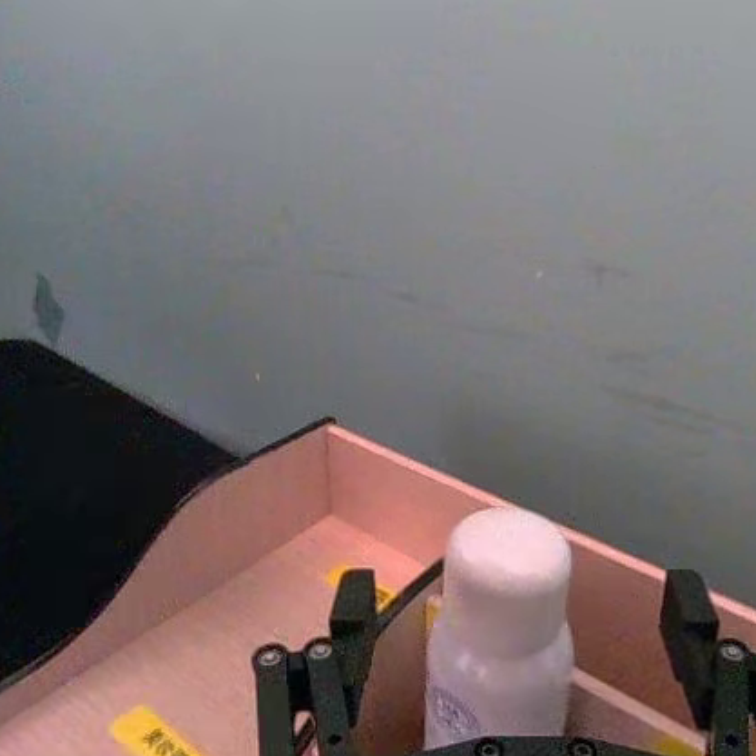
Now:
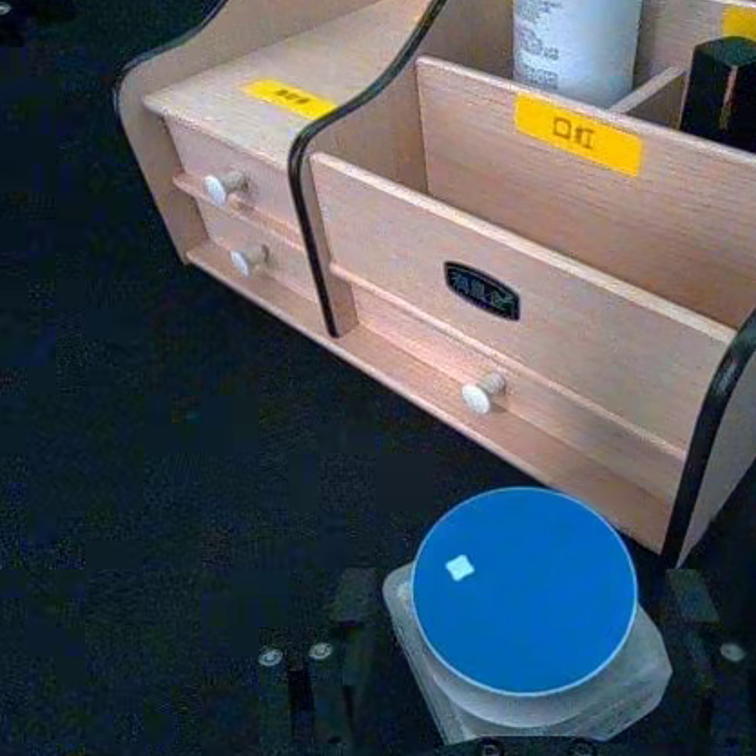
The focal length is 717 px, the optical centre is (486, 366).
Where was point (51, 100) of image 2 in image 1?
out of view
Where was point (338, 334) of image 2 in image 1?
out of view
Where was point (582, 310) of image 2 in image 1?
out of view
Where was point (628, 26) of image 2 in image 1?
hidden
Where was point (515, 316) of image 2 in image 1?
out of view
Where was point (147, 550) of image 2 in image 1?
out of view
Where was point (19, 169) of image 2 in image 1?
out of view
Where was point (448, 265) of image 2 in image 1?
out of view
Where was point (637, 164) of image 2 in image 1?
out of view
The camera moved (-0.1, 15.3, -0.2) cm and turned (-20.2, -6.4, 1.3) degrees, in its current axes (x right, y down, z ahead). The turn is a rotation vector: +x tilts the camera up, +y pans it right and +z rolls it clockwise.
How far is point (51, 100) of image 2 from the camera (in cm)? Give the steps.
In image 1: out of view, so can't triangulate
Estimated depth: about 49.9 cm
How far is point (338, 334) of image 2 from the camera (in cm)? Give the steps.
In image 1: out of view, so can't triangulate
Estimated depth: about 30.2 cm
